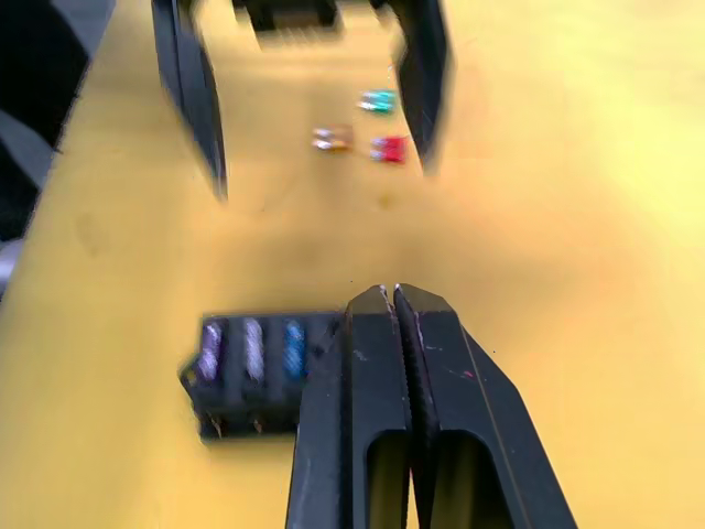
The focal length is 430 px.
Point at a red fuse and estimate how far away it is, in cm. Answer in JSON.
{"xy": [387, 150], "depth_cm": 24.2}
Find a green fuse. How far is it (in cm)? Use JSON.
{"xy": [378, 103], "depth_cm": 25.9}
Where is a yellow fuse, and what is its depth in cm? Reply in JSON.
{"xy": [331, 139], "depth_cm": 24.7}
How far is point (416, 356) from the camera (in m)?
0.07
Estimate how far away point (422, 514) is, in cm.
6.7
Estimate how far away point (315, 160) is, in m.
0.24
